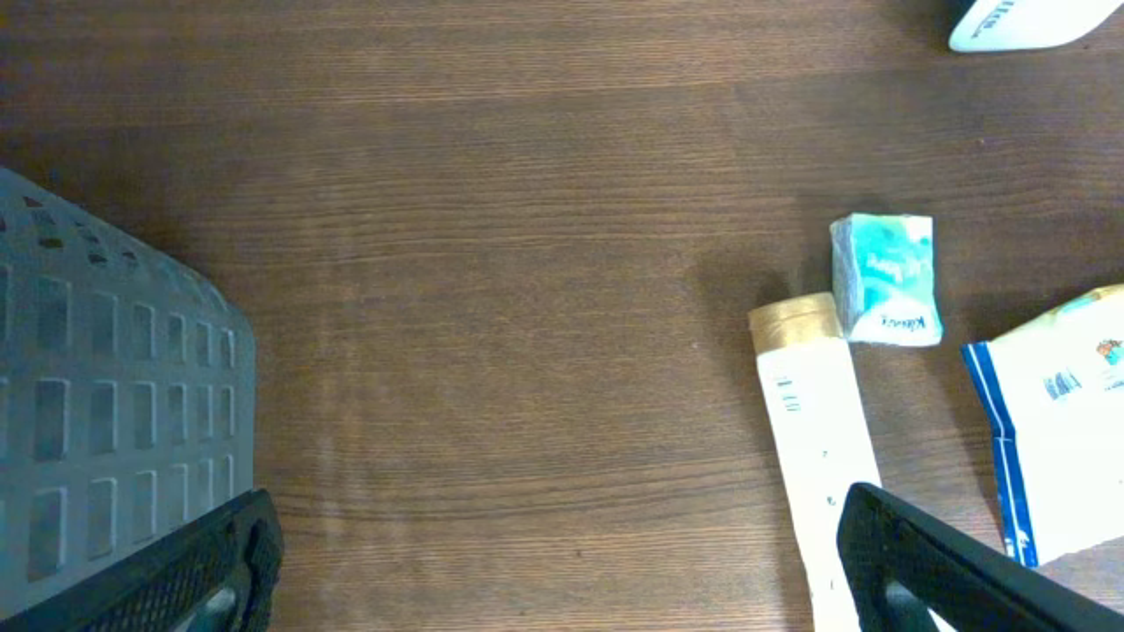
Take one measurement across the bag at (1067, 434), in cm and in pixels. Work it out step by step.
Real span ≈ 13.5 cm
Endpoints: (1042, 314), (1091, 545)
Apparent span = √((1091 − 1042)² + (545 − 314)²) = 236 px
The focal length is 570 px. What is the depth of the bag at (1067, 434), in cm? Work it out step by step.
Depth = focal length × real span ÷ apparent span = 570 × 13.5 ÷ 236 = 32.6 cm
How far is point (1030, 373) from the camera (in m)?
0.320
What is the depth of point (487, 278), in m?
0.364
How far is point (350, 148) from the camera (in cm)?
38.1
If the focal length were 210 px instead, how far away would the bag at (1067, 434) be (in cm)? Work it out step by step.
Depth = focal length × real span ÷ apparent span = 210 × 13.5 ÷ 236 = 12.0 cm
